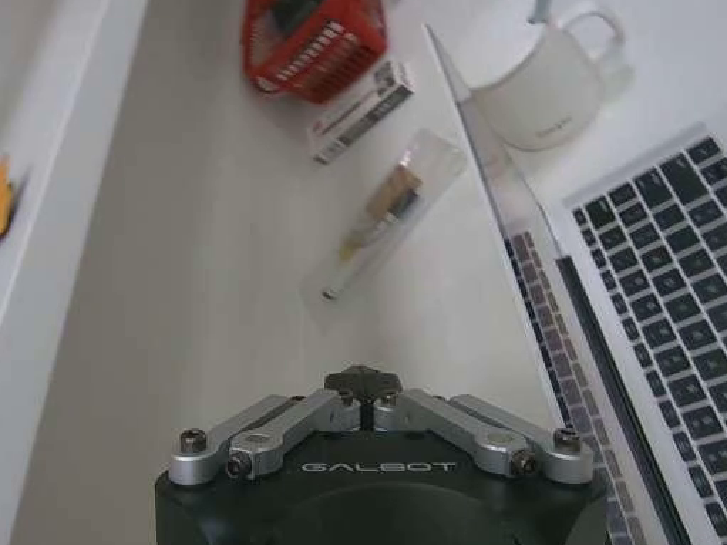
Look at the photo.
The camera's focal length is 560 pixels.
**Question:** The little box at pixel (360, 114) nearer to the lens than the spot at (635, 145)? Return a boolean.
**Answer:** False

**Question:** So how much further back is the spot at (383, 2) than the spot at (639, 396), then?
**Answer:** Just about 39.8 cm.

**Question:** What's the distance from my viewpoint to the spot at (409, 110)?
**Answer:** About 62.3 cm from the camera.

**Question:** What depth would a depth sensor at the camera report for the spot at (585, 84)?
**Answer:** Estimated at 43.6 cm.

